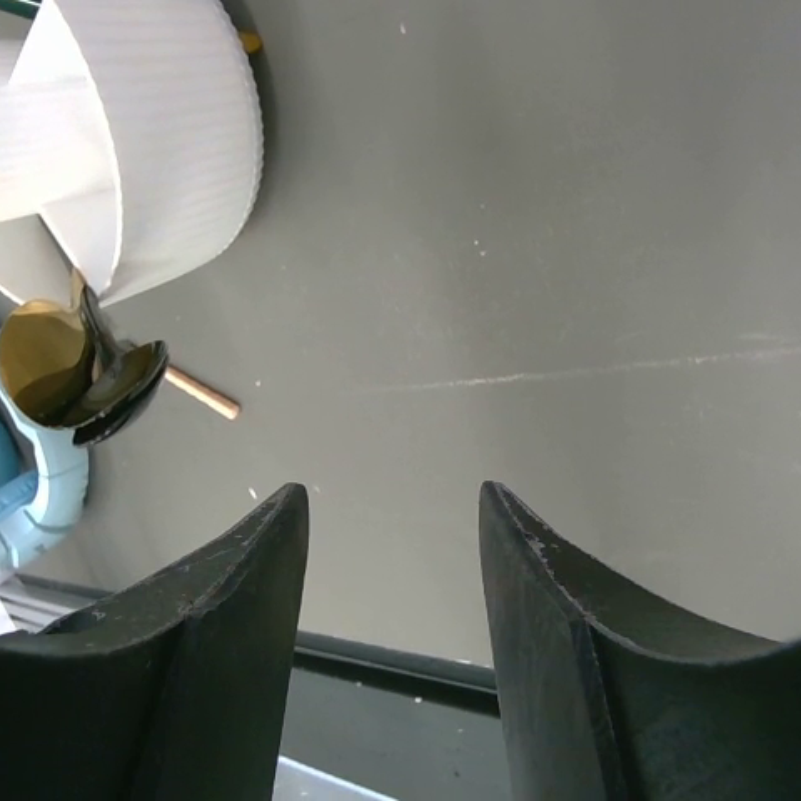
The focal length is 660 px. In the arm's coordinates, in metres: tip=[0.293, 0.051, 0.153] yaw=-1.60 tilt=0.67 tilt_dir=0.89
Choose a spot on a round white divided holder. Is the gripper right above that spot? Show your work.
Round white divided holder: pixel (110, 125)
Going straight down, the gripper lands at: (588, 316)
Offset right in the image ≈ -0.138 m
Offset up in the image ≈ 0.068 m
Image right, in the arm's axes = (cos(yaw), sin(yaw)) = (cos(-1.60), sin(-1.60)) = (-0.029, -1.000)
Image up, in the arm's axes = (-sin(yaw), cos(yaw)) = (1.000, -0.029)
Move = offset right · image right + offset up · image up = -0.138 · (-0.029, -1.000) + 0.068 · (1.000, -0.029) = (0.072, 0.136) m
New position = tip + move = (0.293, 0.051) + (0.072, 0.136) = (0.365, 0.187) m
Distance to move = √(0.072² + 0.136²) = 0.154 m
Lined up (within 0.02 m)? 0.154 ≥ 0.02, so no
